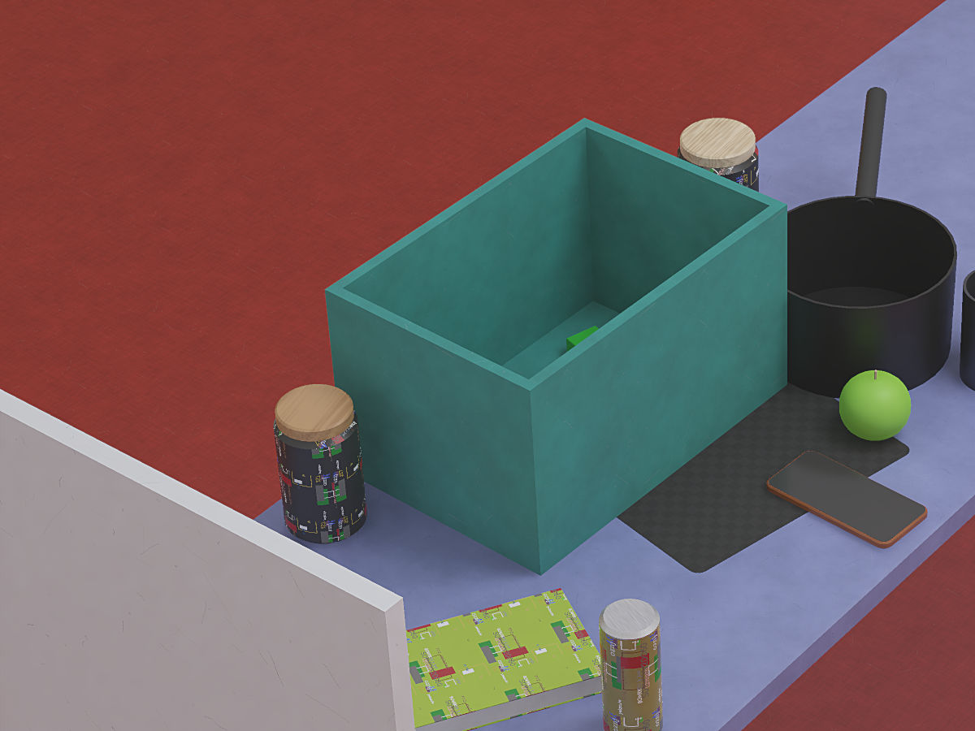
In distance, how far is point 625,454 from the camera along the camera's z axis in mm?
3119

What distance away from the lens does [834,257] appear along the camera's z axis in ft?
11.175

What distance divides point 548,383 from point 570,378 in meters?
0.033

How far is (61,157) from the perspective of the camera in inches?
210.56

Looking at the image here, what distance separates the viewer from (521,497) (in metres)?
3.045

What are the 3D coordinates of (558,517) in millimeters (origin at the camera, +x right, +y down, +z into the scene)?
(67, 144, 3071)

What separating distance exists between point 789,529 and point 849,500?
0.068m

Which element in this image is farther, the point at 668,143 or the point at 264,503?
the point at 668,143

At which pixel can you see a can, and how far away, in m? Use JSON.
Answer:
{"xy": [630, 666], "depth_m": 2.830}

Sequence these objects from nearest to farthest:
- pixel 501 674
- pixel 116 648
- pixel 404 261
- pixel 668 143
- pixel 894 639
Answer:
pixel 116 648
pixel 501 674
pixel 404 261
pixel 894 639
pixel 668 143

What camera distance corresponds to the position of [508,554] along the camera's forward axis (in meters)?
3.105

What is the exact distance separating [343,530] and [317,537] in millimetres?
26

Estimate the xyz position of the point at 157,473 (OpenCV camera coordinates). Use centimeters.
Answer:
(-25.8, 8.4, 254.3)

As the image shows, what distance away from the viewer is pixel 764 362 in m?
3.253

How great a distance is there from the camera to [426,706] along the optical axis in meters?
2.917

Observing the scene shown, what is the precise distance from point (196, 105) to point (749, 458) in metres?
2.422

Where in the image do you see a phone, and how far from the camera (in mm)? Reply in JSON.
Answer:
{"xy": [847, 499], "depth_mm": 3140}

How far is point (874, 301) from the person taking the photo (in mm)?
3404

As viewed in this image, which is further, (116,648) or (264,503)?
(264,503)
